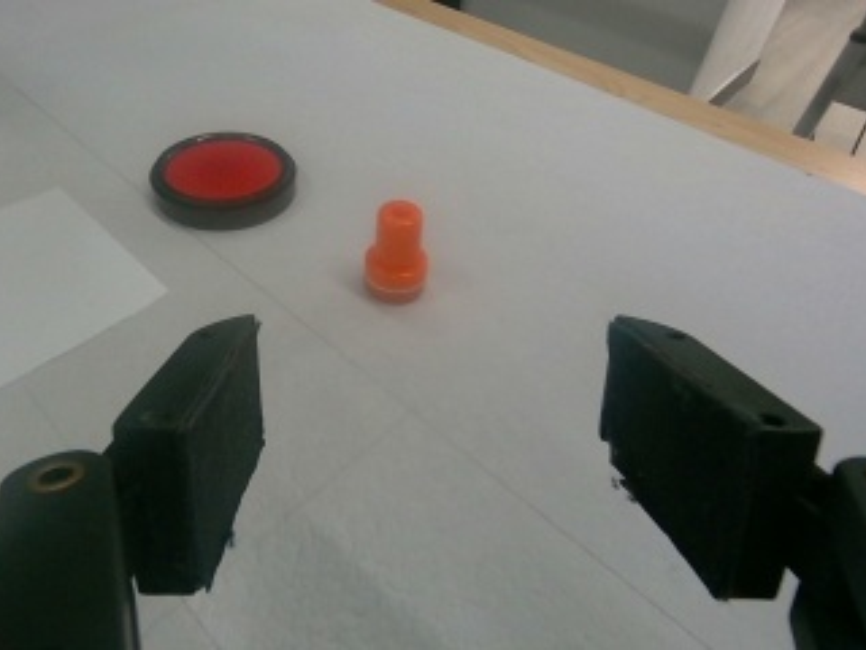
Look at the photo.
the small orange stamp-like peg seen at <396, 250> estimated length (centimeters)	4.0
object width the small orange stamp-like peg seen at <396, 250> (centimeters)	2.4
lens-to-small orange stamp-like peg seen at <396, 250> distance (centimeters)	23.0
